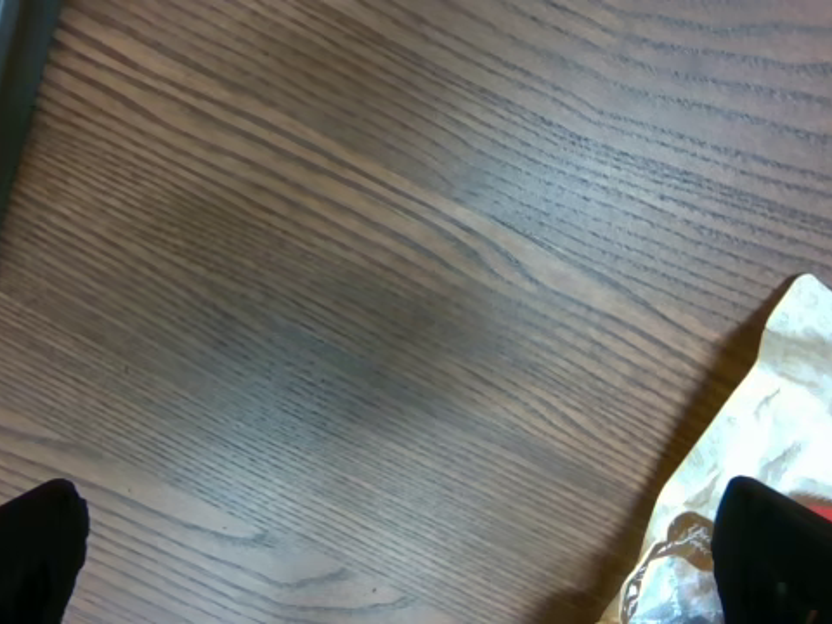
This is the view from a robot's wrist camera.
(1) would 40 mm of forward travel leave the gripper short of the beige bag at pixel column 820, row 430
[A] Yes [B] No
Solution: A
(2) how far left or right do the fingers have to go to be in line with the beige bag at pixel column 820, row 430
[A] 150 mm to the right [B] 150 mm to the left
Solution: A
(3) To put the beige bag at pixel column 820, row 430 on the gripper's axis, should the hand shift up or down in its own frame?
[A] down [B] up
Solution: A
